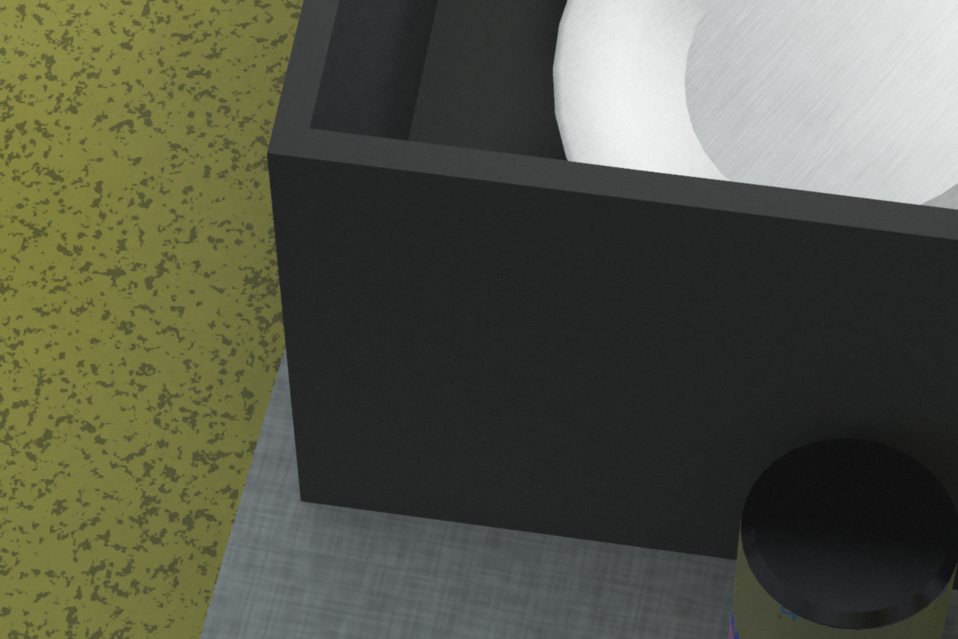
camera to the surface at <72, 635> distance pls
[feet] Number only. 4.2
Find the real distance, not the image one, between the surface at <55, 182> and the surface at <740, 489>. [feet] Number only. 1.0
Depth of the surface at <55, 182> from the viewer? [feet] Number only. 4.6
Along the viewing direction, how far away is the surface at <123, 531>? [feet] Number only. 4.3
Length of the straight line joining the surface at <136, 450> and the surface at <72, 635>? [feet] Number only. 0.3
The surface at <740, 489> — depth? [feet] Number only. 4.1
